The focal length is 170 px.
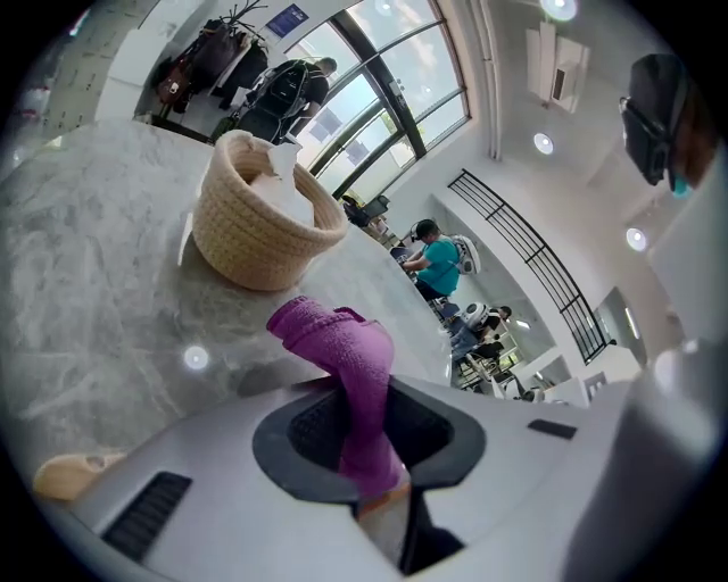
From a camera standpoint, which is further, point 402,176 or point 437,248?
point 402,176

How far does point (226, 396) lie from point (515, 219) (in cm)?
552.0

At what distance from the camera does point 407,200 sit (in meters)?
4.206

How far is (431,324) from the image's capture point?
0.649m

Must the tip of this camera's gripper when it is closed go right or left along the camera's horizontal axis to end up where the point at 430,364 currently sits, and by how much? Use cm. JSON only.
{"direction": "right", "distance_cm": 15.4}

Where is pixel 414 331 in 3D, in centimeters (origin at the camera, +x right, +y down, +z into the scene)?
(13.9, 10.9, 44.5)

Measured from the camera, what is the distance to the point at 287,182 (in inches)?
6.07

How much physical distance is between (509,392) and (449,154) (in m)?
5.557

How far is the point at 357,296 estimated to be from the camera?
0.316 metres

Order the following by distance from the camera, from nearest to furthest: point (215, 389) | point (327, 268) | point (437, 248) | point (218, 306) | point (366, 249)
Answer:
1. point (215, 389)
2. point (218, 306)
3. point (327, 268)
4. point (366, 249)
5. point (437, 248)

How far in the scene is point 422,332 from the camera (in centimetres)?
49.5

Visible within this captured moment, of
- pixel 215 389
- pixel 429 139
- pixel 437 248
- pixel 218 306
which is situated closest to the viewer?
pixel 215 389

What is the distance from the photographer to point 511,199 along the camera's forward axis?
339.2 cm

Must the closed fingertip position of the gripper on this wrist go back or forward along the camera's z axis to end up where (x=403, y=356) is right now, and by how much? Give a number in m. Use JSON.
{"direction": "forward", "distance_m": 0.190}

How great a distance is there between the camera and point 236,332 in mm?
113

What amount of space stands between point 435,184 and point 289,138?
4.062m

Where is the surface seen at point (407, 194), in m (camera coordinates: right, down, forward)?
(1.169, -2.510, 4.070)

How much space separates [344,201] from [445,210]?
10.106 ft

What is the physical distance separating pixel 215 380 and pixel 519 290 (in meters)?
5.160

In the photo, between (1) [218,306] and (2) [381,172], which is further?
(2) [381,172]

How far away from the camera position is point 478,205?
3.878m

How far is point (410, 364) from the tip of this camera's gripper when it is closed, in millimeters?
222

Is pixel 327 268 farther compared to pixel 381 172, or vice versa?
pixel 381 172

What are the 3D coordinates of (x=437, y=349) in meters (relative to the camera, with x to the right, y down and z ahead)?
(0.234, 0.185, 0.500)

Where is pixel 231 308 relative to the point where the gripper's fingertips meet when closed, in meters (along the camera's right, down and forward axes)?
(-0.116, -0.039, 0.011)

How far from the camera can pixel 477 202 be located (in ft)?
12.769

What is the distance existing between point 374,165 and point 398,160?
68.4cm
